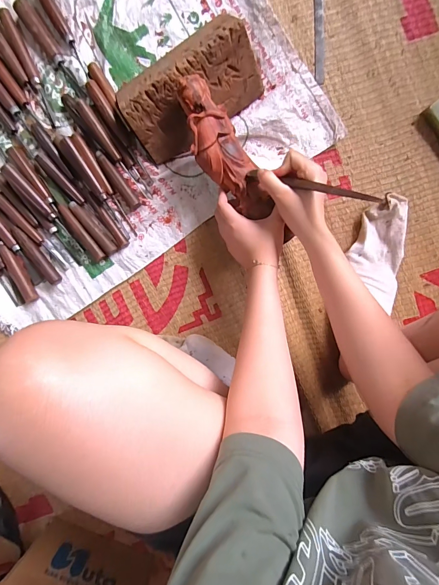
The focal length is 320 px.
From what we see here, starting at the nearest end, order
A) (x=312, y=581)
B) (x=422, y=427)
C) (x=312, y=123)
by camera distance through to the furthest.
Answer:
(x=312, y=581)
(x=422, y=427)
(x=312, y=123)

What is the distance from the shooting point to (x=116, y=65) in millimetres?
521

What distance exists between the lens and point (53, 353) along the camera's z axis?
25.1 cm

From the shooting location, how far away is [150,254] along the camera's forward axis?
1.856 feet

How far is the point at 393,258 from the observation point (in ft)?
1.731

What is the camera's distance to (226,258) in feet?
1.856

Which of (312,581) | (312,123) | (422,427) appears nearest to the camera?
(312,581)

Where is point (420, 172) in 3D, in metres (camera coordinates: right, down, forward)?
(0.323, -0.193, 0.522)

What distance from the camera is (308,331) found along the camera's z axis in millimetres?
569

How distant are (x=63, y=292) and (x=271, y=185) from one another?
41.1cm

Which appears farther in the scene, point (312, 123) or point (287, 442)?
point (312, 123)

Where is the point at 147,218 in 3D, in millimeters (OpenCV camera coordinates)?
(-124, -127, 557)

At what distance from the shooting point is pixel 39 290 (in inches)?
23.13

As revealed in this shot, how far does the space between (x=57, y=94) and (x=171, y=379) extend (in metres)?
0.519

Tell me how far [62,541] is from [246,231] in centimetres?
66.7

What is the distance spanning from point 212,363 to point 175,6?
564 mm

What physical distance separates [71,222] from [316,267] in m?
0.416

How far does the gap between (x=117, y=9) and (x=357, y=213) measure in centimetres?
49.7

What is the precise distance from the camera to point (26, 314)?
1.954 feet

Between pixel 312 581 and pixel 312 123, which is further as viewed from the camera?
pixel 312 123

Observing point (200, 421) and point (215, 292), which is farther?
point (215, 292)

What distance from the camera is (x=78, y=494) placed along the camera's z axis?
0.847ft

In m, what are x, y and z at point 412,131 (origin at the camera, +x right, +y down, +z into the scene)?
(0.305, -0.255, 0.512)
